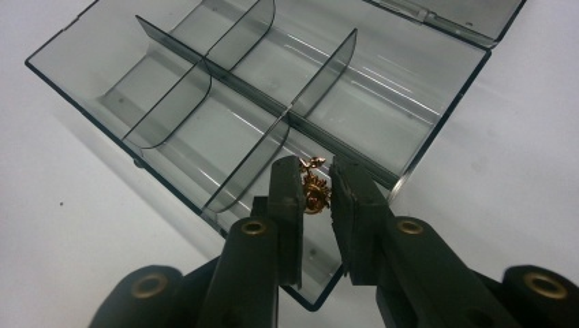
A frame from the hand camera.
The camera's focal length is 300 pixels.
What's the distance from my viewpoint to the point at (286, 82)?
17.8 centimeters

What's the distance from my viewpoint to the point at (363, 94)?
16.8 centimeters

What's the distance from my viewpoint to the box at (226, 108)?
17.5 centimeters

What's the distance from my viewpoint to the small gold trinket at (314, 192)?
9.8 centimeters

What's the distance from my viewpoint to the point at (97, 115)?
18.9 centimeters

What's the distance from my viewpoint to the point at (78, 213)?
16.5 centimeters

